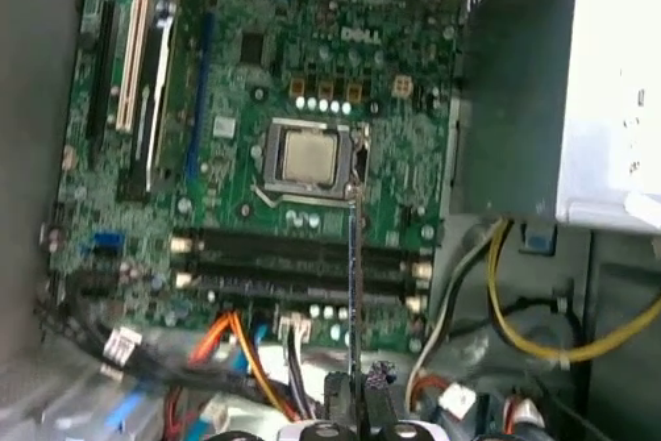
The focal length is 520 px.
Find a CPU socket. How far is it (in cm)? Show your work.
Pixel: (308, 154)
Endpoints: (264, 153), (351, 163)
Size in the image = sqrt((351 - 264)^2 + (163 - 153)^2) = 88 px
True size: about 5.5 cm
Distance = focal length * true size / size in the image = 520 * 5.5 / 88 = 32.5 cm
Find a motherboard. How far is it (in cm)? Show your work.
Pixel: (241, 96)
Endpoints: (70, 104), (444, 163)
Size in the image = sqrt((444 - 70)^2 + (163 - 104)^2) = 379 px
True size: about 24.4 cm
Distance = focal length * true size / size in the image = 520 * 24.4 / 379 = 33.5 cm
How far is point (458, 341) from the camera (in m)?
0.348
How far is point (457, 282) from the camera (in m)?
0.335
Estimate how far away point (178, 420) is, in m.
0.276
